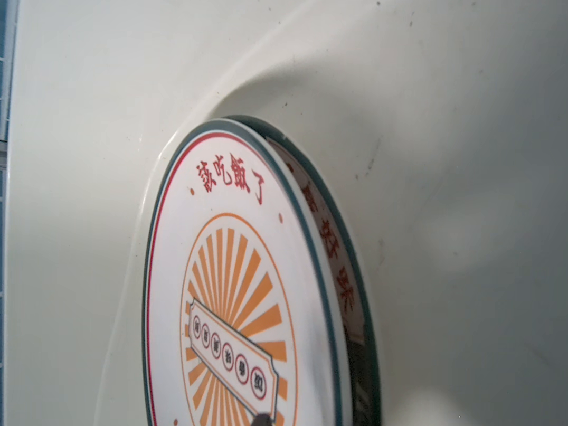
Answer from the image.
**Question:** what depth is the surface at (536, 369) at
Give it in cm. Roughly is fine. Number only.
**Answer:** 8

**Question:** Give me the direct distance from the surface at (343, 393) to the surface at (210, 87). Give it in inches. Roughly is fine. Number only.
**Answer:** 5

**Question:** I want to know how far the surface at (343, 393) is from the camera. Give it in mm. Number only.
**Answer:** 80

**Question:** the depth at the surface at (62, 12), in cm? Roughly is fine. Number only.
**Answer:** 14

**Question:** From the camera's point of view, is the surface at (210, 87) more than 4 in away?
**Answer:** yes

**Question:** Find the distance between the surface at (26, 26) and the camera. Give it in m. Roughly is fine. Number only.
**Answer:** 0.14

